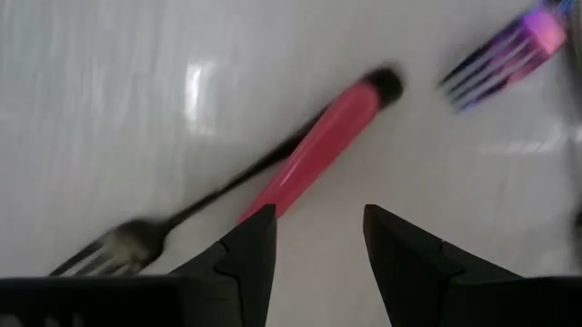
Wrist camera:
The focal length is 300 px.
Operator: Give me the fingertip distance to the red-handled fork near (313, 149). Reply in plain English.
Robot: It measures 7.0 cm.
